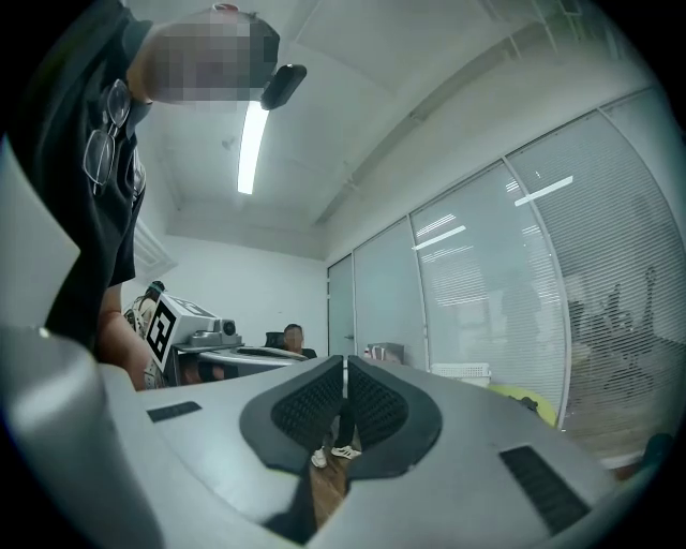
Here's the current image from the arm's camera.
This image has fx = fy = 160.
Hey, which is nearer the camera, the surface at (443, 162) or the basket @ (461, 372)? the basket @ (461, 372)
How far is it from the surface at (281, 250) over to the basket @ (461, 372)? about 9.9 feet
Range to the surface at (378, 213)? about 6.9 feet
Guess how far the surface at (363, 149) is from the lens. about 6.0 feet
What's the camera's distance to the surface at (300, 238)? about 10.2 feet
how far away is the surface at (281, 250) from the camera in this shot about 9.4 feet
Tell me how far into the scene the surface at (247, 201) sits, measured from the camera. about 8.6 feet
